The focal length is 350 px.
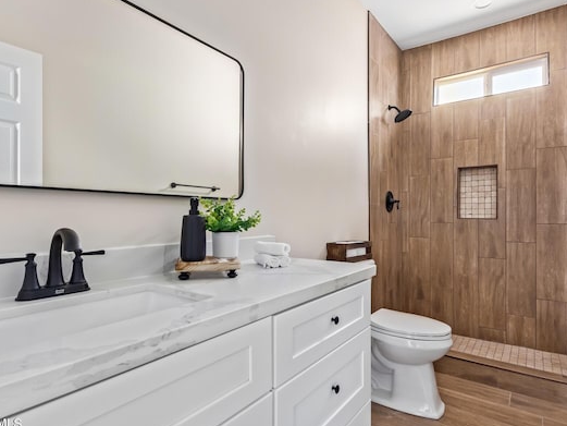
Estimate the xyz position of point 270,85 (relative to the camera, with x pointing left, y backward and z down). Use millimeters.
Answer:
(63, -1740, -635)

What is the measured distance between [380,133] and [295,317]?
2.25 m

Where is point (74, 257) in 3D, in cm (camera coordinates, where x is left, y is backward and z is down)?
(58, -98, 12)

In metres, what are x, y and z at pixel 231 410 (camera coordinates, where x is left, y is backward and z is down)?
(0.11, -0.75, 0.42)

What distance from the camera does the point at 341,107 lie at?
2329 millimetres

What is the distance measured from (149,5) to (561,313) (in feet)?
10.5

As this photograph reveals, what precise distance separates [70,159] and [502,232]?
298 centimetres

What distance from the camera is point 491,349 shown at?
2.64 m

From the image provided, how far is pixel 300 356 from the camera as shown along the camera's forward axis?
0.97 metres

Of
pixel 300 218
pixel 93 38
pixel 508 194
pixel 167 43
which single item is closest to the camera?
pixel 93 38

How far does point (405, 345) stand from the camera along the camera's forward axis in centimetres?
195

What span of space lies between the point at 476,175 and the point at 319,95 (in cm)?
169

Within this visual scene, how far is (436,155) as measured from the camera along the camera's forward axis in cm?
307

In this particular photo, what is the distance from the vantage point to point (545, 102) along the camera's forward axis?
2.62 meters

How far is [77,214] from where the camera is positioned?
1.04 metres

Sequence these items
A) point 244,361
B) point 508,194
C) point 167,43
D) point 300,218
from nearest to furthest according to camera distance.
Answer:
point 244,361, point 167,43, point 300,218, point 508,194

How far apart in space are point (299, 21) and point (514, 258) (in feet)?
7.85

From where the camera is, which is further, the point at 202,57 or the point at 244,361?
the point at 202,57

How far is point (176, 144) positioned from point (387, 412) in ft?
6.08

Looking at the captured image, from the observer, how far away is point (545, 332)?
8.53ft

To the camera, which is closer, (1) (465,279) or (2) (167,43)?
(2) (167,43)

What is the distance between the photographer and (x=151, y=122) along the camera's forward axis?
1229 mm
